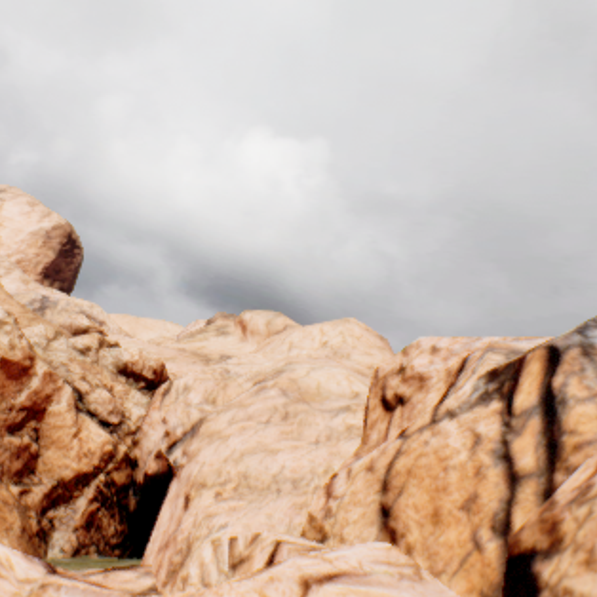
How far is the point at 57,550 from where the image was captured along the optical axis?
1135 inches

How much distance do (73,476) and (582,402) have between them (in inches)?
932

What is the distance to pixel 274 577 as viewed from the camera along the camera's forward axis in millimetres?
14581

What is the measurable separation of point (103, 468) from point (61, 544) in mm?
3612

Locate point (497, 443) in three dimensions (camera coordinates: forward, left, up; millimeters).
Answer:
(15654, -4461, -3207)

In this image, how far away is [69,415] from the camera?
29470 mm

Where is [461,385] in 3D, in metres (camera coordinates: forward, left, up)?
(19.10, -4.54, -2.32)

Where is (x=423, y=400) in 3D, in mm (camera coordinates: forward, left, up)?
(21313, -3861, -3106)

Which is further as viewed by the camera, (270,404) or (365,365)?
(365,365)

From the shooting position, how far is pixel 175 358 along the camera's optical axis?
45.6 m

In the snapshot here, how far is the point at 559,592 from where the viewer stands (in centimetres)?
690

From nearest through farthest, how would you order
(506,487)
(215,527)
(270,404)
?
(506,487) → (215,527) → (270,404)

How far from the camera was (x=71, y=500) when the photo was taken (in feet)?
97.4

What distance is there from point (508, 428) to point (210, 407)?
16161 mm

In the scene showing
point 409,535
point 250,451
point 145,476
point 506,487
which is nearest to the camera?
point 506,487

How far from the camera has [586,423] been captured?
1345cm

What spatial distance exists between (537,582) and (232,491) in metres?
15.8

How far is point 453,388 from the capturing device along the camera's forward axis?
64.3 ft

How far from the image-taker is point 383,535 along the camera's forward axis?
1714cm

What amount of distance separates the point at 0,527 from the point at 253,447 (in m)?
11.0

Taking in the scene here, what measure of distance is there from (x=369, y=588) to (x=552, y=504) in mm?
6916

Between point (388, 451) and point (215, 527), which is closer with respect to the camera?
point (388, 451)

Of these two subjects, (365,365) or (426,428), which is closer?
(426,428)
